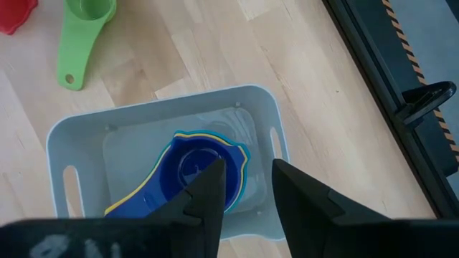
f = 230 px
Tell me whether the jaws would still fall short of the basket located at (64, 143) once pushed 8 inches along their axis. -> no
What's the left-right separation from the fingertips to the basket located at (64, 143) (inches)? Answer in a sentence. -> Lining my fingers up with the basket located at (64, 143) takes a sideways move of 6.1 inches to the left.
